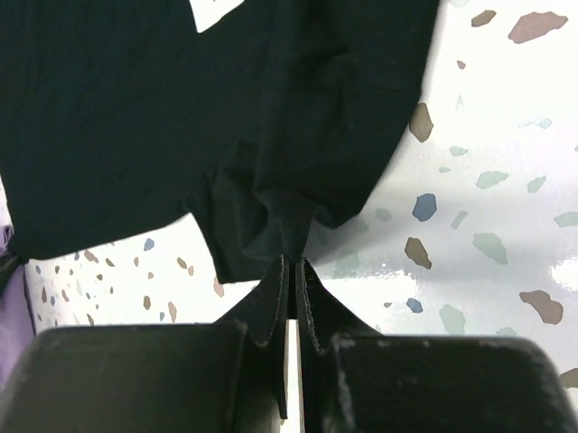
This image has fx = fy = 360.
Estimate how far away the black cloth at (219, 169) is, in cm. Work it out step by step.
Real size ≈ 19.1 cm
Opposite edges: (219, 23), (219, 278)
Size in the image = 278 - 23 = 255 px
Depth = focal length * real size / size in the image = 360 * 19.1 / 255 = 27.0 cm
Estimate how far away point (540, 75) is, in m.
0.157
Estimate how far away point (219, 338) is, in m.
0.033
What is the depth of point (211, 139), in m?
0.277
